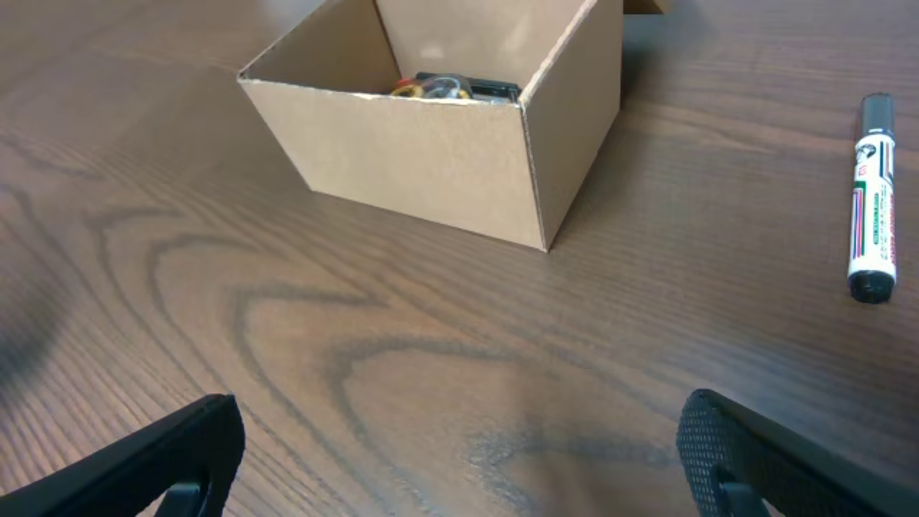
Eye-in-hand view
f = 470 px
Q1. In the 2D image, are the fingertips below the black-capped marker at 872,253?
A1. Yes

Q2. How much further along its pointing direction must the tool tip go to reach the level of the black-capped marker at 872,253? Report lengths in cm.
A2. About 11.5 centimetres

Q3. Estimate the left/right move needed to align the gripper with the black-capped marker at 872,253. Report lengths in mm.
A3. Right by 183 millimetres

